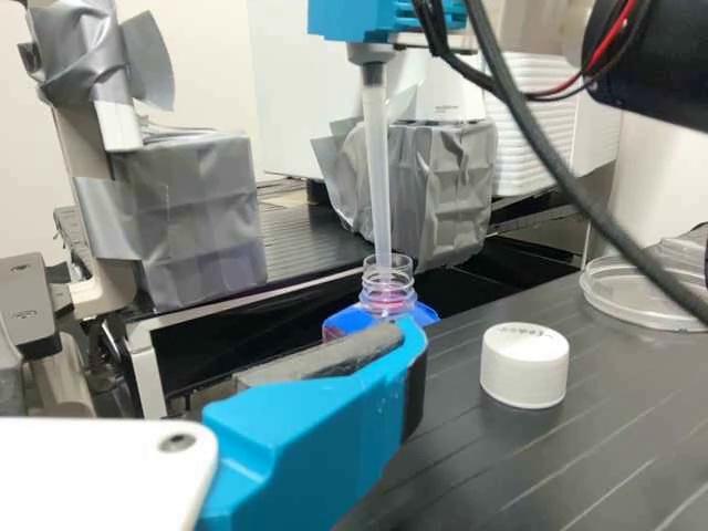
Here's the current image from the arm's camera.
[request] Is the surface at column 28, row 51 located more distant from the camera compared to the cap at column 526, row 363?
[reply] Yes
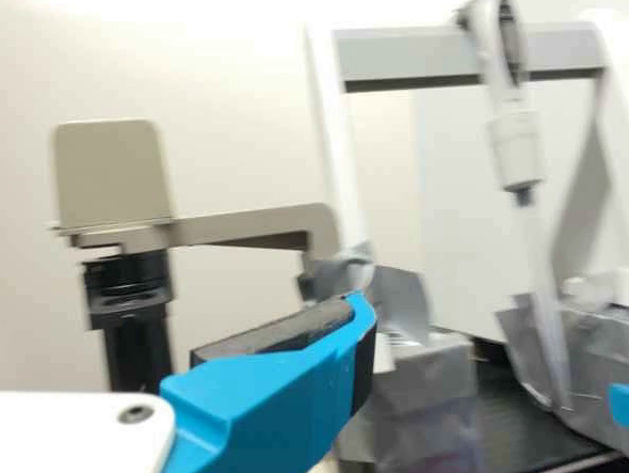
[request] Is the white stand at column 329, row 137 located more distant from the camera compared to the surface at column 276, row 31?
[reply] No
